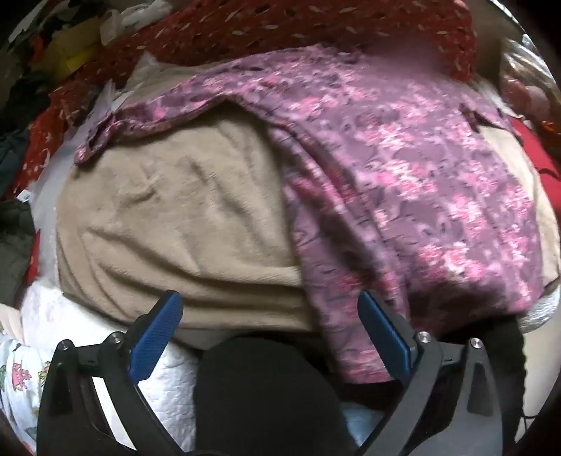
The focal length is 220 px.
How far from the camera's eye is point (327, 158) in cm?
16.7

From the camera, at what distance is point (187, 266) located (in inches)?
6.70

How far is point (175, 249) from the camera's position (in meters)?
0.177

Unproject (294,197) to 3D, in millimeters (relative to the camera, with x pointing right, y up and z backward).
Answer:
(18, 26, -172)

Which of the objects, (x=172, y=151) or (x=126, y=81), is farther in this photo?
(x=126, y=81)

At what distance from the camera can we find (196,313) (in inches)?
6.78

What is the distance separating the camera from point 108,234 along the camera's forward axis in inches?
7.57

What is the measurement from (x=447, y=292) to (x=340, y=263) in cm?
10.2

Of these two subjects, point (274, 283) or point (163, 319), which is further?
point (274, 283)

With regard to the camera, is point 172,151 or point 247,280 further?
point 172,151

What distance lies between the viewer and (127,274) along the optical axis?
0.577 ft

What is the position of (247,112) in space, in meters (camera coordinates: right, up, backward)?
(-0.031, 0.145, -0.240)

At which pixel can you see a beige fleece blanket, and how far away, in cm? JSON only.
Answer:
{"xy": [182, 210], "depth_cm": 19.1}

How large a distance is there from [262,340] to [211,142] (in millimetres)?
217

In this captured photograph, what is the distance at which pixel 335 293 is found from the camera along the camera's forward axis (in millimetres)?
152

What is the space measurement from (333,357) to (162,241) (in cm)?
18.6

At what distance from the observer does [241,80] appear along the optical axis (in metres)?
0.270

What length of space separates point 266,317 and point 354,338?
0.244 ft

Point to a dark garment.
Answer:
[266, 386]
